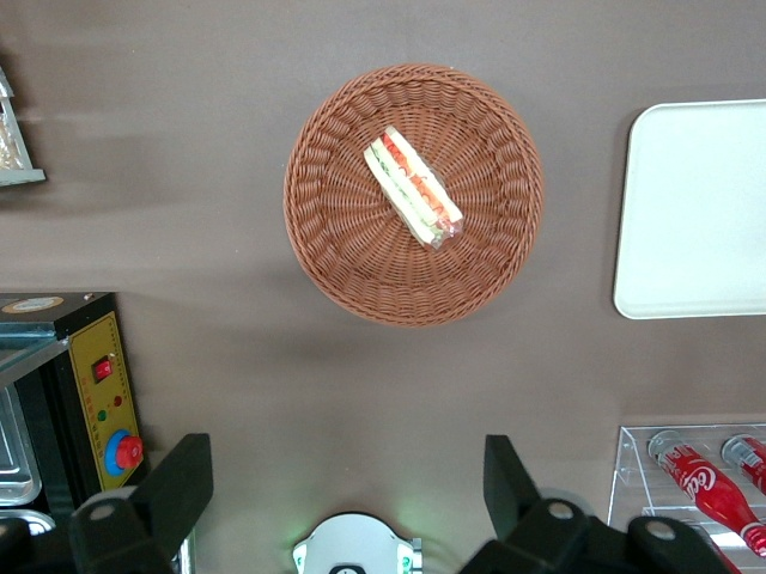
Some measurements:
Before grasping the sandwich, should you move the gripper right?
yes

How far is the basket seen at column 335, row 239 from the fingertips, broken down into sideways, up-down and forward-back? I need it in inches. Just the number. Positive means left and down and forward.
[1.9, -1.9, 16.9]

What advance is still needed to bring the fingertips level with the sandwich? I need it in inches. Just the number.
13.4

